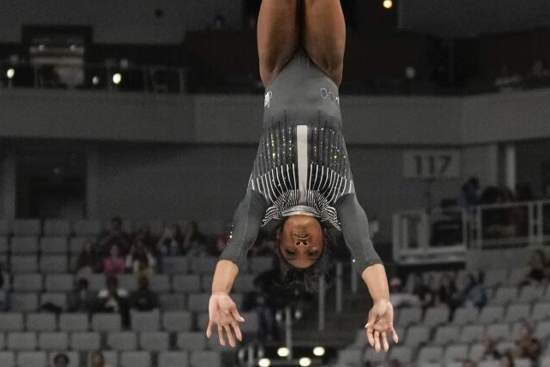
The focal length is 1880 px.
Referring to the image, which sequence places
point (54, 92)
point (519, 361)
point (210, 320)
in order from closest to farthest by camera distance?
point (210, 320) < point (519, 361) < point (54, 92)

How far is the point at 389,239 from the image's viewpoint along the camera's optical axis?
92.5ft

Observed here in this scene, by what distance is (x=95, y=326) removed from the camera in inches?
899

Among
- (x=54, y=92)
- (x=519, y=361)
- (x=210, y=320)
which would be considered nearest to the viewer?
(x=210, y=320)

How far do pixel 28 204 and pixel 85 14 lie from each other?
320cm

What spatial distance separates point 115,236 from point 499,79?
270 inches

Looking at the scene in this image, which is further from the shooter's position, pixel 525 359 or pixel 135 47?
pixel 135 47

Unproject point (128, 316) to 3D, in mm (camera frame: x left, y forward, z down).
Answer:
(1802, 23226, 1643)

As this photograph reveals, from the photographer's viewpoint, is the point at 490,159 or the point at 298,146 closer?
the point at 298,146

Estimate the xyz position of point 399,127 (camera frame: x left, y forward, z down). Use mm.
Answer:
(-1918, 28971, -872)

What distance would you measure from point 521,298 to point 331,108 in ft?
42.7

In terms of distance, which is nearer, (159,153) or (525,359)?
(525,359)

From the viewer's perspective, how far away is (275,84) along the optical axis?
387 inches

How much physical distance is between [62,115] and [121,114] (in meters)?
0.90

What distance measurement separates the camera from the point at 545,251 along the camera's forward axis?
2457cm

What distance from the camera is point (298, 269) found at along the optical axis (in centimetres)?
904

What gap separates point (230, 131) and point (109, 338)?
7.24 meters

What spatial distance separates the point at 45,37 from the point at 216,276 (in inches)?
852

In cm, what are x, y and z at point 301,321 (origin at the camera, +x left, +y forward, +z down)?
(-35, 2446, 179)

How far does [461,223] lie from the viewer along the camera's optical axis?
25798mm

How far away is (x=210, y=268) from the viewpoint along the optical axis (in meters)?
24.7

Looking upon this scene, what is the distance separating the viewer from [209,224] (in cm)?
2751

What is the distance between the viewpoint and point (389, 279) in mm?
25419
